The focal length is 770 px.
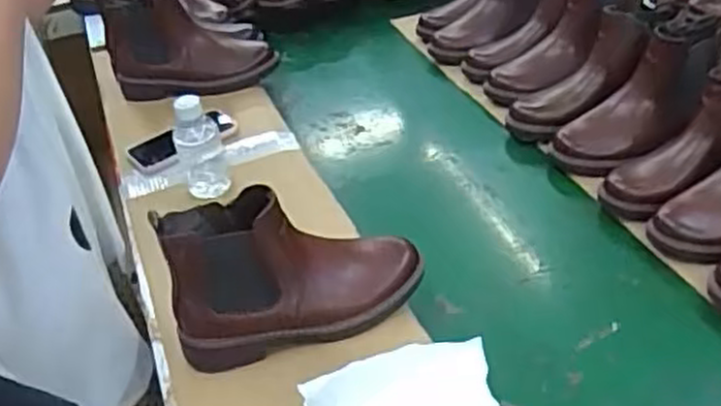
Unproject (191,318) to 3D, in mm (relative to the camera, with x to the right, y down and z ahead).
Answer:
(-160, 109, 728)

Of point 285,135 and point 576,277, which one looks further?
point 285,135

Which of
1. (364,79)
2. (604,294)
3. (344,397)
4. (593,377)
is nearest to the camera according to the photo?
(344,397)

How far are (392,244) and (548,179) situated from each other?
0.967 feet

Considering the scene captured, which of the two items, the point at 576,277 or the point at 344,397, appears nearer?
the point at 344,397

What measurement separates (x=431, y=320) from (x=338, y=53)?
66.9 centimetres

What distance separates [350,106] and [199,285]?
1.902 feet

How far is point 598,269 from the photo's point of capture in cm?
84.3

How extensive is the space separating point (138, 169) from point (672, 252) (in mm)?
693

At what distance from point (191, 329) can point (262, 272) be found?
0.292 ft

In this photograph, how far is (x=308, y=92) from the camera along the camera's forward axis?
1.287 metres

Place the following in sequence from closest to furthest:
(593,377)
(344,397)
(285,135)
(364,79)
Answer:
(344,397)
(593,377)
(285,135)
(364,79)

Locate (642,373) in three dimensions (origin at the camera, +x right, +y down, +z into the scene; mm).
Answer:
(269, 163, 738)

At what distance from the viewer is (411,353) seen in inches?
26.51

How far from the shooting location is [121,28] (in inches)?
48.21

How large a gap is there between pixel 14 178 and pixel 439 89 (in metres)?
0.698

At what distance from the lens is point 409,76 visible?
1268mm

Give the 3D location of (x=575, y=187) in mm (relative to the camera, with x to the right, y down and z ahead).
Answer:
(270, -20, 972)

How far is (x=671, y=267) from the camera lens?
2.790 feet

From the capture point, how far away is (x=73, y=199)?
776 millimetres

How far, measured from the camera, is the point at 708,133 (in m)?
0.876

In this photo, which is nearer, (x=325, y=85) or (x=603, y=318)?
(x=603, y=318)

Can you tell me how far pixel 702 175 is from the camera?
34.58 inches
